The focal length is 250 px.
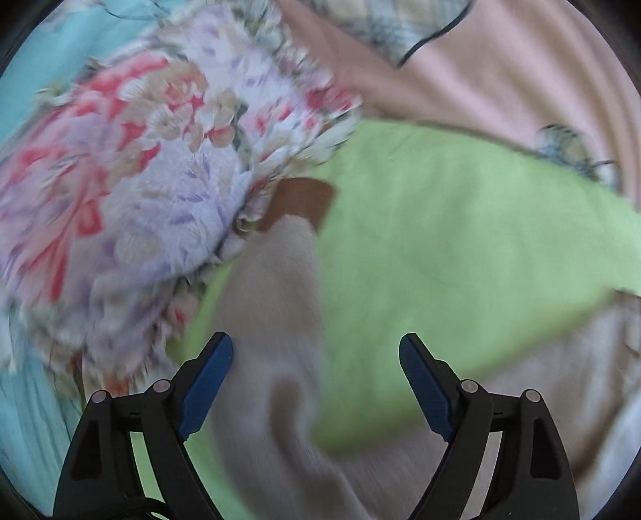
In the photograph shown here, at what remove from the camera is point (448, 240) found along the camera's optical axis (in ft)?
0.563

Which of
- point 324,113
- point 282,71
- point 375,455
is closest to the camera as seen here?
point 375,455

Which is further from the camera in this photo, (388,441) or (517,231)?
(517,231)

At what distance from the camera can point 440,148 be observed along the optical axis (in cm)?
21.4

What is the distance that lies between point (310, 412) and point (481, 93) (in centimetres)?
33.2

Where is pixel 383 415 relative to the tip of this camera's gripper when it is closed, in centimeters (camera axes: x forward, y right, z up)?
(-0.2, 4.2, -5.5)

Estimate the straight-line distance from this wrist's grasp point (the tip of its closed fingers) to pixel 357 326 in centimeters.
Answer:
4.2

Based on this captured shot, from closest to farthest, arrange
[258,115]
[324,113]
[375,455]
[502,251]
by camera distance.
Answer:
[375,455], [502,251], [258,115], [324,113]

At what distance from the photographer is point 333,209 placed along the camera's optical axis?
210 millimetres

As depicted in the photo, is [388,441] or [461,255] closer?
[388,441]

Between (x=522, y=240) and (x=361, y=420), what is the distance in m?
0.193

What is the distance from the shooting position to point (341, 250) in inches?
7.49

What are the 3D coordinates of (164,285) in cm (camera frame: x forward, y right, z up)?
(16.0, -11.2, -1.2)

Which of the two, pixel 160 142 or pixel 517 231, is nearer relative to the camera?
pixel 160 142

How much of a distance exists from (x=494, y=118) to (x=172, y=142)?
1.033 feet

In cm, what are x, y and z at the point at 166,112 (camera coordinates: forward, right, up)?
(12.0, -10.2, 10.7)

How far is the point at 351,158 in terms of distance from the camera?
233mm

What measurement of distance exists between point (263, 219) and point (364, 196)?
3.60 inches

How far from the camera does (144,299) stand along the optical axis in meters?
0.143

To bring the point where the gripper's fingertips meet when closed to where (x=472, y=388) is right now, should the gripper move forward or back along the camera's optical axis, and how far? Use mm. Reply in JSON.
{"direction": "back", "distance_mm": 64}

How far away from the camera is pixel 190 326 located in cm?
17.9

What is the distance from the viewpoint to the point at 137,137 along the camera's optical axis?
0.109 metres

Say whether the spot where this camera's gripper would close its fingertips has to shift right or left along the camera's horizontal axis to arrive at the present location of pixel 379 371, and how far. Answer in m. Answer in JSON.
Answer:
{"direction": "right", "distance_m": 0.041}

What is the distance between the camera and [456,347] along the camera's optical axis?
138 mm

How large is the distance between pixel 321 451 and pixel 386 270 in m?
0.131

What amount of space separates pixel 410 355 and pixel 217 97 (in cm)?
21.6

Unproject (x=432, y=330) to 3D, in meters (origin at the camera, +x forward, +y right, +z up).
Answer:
(0.147, 0.077, -0.041)
